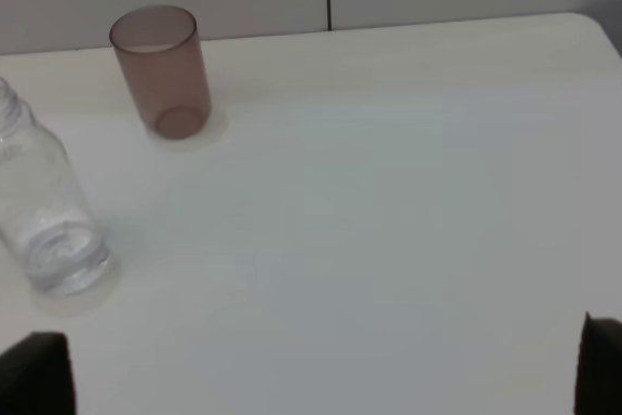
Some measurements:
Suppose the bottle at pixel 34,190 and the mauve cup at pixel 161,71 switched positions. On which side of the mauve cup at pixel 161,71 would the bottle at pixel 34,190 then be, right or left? right
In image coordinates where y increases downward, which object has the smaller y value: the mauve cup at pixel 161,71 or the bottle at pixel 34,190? the mauve cup
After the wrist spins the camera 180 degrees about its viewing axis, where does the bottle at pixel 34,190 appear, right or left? right
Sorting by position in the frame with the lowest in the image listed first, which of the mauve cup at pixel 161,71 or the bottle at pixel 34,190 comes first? the bottle
